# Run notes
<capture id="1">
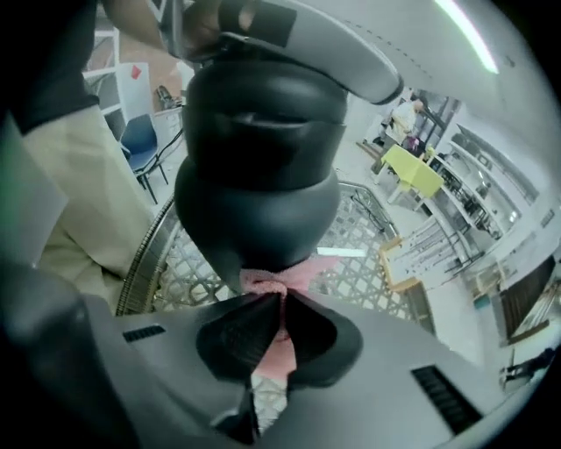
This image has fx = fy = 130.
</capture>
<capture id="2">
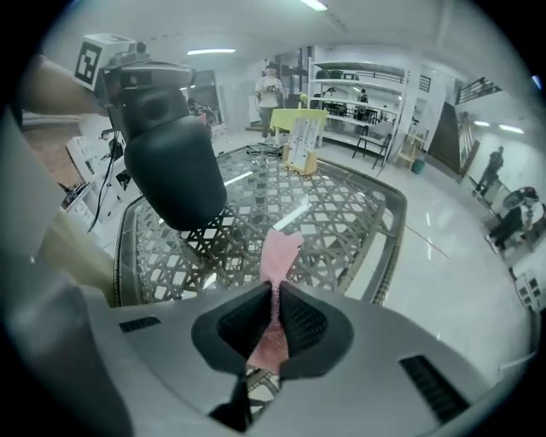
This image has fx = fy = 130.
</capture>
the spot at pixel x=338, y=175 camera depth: 34 cm
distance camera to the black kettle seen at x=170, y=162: 13 cm
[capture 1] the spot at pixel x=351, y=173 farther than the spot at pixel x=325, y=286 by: 184 cm
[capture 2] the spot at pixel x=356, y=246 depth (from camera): 19 cm
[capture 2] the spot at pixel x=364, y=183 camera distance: 30 cm
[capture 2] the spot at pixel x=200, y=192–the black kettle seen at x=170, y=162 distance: 6 cm
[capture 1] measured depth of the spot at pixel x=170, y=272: 18 cm
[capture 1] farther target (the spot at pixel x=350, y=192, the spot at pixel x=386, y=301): The spot at pixel x=350, y=192
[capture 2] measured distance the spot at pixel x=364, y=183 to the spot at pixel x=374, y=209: 10 cm
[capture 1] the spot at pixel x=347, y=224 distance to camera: 32 cm
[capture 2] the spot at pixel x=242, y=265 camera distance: 18 cm
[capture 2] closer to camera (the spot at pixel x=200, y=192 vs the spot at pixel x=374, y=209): The spot at pixel x=200, y=192
